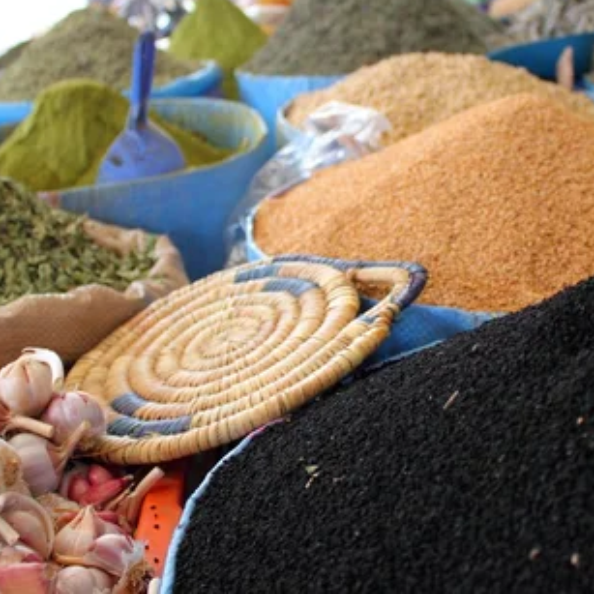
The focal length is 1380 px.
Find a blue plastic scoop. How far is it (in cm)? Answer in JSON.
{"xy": [140, 132], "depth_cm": 175.5}
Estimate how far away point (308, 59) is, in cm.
222.0
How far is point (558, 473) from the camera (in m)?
1.022
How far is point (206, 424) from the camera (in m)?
1.226
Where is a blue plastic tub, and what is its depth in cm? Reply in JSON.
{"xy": [178, 190], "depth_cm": 170.4}
